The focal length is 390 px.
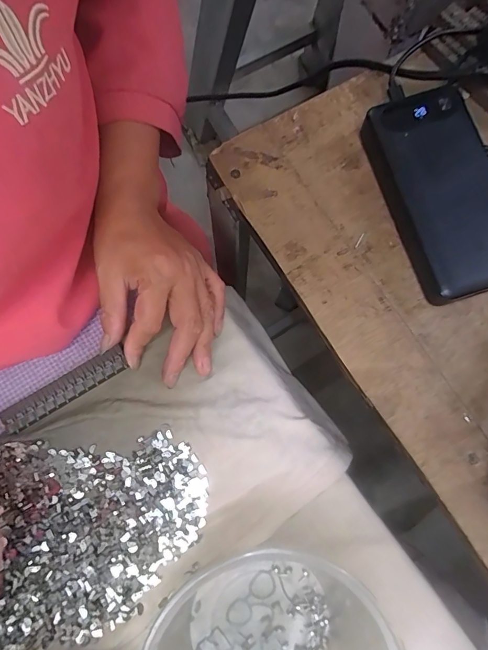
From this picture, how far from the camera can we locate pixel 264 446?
282mm

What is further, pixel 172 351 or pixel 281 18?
pixel 281 18

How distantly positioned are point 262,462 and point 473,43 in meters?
0.374

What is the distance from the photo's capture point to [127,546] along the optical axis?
0.837 feet

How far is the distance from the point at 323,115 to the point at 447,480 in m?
0.292

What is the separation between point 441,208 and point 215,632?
0.340 m

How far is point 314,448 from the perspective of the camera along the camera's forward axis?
28.7 cm

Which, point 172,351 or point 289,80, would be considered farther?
point 289,80

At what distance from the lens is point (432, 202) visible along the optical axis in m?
0.281

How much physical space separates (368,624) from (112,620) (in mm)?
176

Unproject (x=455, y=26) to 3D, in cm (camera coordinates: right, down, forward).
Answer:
(17.2, -24.1, 32.9)

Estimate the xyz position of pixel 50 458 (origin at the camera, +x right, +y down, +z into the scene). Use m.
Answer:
(-0.140, 0.097, 0.275)

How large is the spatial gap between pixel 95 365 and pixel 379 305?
8.46 inches

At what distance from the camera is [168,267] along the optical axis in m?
0.267

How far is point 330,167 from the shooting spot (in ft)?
1.031

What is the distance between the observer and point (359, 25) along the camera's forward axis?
50.1 cm

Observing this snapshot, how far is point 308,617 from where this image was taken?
0.262m

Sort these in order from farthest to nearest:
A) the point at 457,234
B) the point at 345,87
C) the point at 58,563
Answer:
the point at 345,87, the point at 457,234, the point at 58,563

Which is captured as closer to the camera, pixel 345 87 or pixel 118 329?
pixel 118 329

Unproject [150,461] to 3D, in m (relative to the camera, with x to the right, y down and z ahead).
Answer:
(-0.068, 0.100, 0.276)

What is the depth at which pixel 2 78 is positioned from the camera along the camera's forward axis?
172mm

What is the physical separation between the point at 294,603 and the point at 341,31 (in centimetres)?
64.5

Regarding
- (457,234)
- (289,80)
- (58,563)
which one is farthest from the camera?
(289,80)
